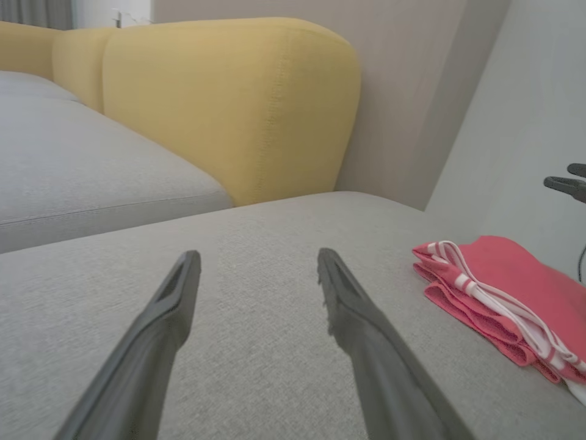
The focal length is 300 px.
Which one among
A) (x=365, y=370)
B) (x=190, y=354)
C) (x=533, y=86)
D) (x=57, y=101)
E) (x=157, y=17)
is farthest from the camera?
(x=157, y=17)

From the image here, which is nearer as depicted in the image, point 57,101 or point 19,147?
point 19,147

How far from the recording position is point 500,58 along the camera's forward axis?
2.640ft

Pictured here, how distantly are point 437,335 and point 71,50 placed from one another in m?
2.10

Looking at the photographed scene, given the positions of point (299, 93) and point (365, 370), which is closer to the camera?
point (365, 370)

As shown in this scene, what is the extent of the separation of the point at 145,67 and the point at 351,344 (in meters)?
1.11

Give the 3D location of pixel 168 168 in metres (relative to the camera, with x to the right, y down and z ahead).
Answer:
(-0.254, -0.105, 0.588)

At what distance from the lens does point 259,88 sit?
0.60 m

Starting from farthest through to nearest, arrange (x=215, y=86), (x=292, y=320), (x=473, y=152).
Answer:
(x=473, y=152) → (x=215, y=86) → (x=292, y=320)

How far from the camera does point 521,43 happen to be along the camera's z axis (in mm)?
771

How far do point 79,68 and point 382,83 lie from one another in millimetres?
1540

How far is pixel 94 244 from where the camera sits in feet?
0.88

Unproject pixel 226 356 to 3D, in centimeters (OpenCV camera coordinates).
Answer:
(-4.1, 8.6, 17.9)

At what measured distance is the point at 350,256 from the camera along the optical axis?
0.34 m

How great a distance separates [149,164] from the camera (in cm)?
58.0

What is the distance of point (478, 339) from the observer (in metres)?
0.27

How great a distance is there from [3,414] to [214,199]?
500 millimetres

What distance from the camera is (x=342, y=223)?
0.45 m

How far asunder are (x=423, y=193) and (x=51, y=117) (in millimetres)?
1075

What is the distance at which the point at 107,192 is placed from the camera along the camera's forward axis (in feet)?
1.48

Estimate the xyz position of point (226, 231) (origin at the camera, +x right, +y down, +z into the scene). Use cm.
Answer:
(-7.7, 1.4, 34.3)

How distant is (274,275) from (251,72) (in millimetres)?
488

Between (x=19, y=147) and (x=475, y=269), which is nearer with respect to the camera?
(x=475, y=269)
